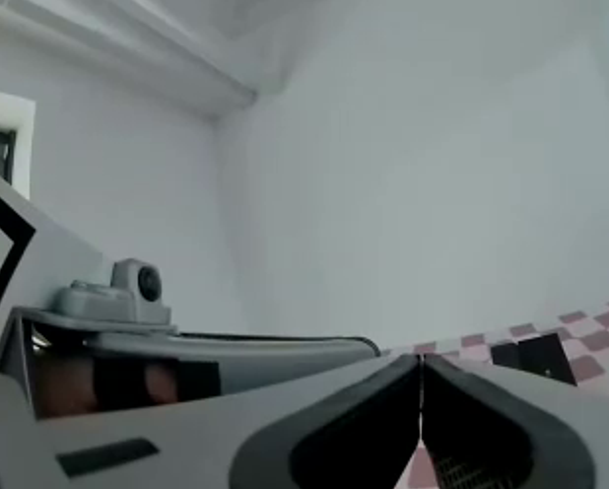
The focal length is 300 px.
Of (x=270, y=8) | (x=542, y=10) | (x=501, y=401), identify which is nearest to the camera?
(x=501, y=401)

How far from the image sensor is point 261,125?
166.7cm

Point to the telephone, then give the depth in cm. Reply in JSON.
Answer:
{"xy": [535, 357], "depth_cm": 36.3}

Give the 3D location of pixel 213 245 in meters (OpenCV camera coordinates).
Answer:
(-0.493, 0.009, 1.718)

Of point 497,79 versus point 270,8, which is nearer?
point 497,79

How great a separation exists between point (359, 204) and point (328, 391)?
4.518 feet

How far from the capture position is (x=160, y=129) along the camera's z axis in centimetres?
152.1

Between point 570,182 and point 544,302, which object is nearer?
point 570,182

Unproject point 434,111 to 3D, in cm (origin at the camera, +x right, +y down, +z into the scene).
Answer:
(57.0, -62.2, 119.8)

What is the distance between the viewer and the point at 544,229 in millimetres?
1009

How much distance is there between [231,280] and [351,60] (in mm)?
1359

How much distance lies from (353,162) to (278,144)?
1.474 ft

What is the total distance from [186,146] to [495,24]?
174.2cm

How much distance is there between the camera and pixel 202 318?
61.18 inches

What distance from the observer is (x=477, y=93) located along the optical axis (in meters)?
1.089

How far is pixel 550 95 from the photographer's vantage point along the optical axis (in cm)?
91.8

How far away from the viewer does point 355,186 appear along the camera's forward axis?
4.653 ft

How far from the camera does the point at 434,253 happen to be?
4.145 ft
